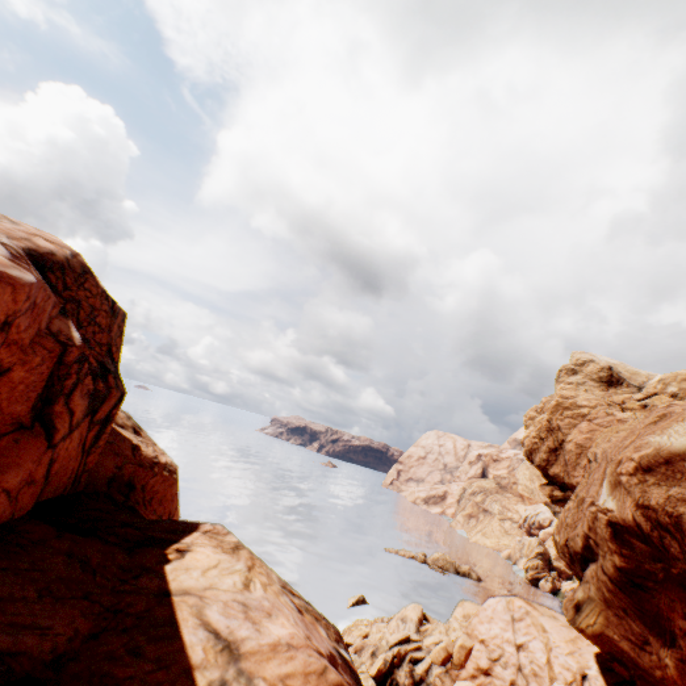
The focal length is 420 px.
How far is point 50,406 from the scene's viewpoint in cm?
1124

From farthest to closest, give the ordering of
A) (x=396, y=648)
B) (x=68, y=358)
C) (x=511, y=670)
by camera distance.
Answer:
(x=396, y=648), (x=511, y=670), (x=68, y=358)

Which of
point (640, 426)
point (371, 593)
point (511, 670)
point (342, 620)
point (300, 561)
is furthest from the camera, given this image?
point (300, 561)

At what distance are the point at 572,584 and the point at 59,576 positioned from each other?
9364cm

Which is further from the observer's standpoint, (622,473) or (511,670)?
(511,670)

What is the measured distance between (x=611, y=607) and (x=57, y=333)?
2821 centimetres

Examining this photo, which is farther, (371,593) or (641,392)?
(641,392)

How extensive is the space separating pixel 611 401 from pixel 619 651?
45881 mm

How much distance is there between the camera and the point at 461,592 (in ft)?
208

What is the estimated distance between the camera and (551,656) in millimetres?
26934

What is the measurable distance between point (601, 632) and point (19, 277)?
30028mm

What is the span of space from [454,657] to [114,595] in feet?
105

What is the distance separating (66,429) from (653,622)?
26.5 m

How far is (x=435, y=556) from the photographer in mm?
73550

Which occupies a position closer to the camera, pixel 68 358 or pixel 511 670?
pixel 68 358

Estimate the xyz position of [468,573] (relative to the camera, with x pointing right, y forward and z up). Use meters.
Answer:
(22.10, 71.76, -40.85)

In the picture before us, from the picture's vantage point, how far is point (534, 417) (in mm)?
66687

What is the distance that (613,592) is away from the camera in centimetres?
2117

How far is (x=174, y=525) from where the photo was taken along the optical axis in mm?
12655

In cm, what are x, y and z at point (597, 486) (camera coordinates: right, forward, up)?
(1383, 2251, -791)

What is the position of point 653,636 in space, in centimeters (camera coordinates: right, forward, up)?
(1505, 1959, -1428)

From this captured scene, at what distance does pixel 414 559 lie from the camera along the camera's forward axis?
242 feet

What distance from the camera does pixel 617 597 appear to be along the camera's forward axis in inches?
829
